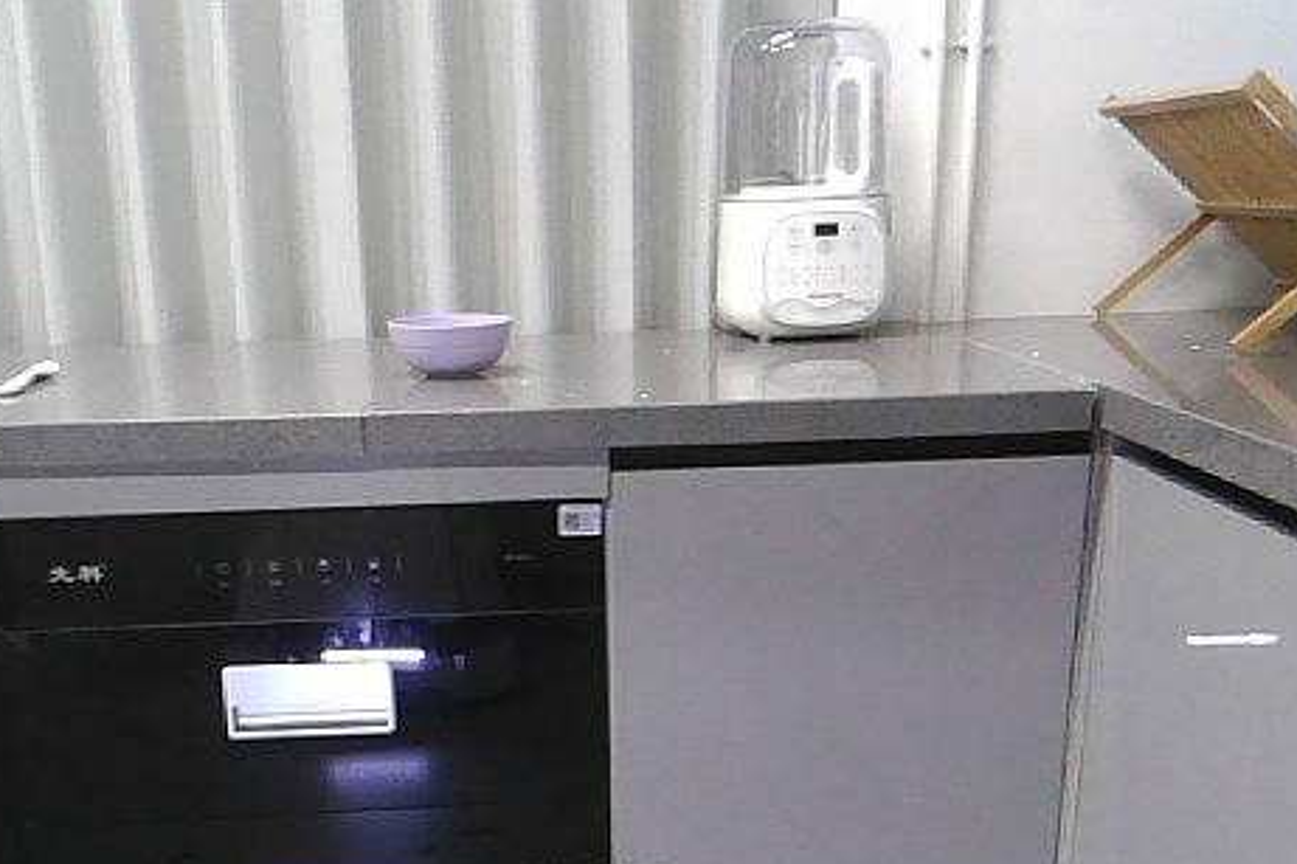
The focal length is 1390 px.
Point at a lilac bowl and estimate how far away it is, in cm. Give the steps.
Pixel: (451, 339)
Edge pixels: (392, 346), (507, 346)
Span in the image = 507 - 392 = 115 px
Real span ≈ 12.3 cm
Depth = focal length × real span / span in the image = 1390 × 12.3 / 115 = 148.7 cm
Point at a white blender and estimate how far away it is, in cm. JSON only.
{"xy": [806, 187], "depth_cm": 169.4}
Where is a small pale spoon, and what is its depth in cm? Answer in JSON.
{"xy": [29, 378], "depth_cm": 150.8}
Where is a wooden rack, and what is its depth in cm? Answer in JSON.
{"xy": [1236, 150], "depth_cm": 156.9}
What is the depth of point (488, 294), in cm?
192.2
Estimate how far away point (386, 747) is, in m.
1.349
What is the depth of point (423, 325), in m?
1.458
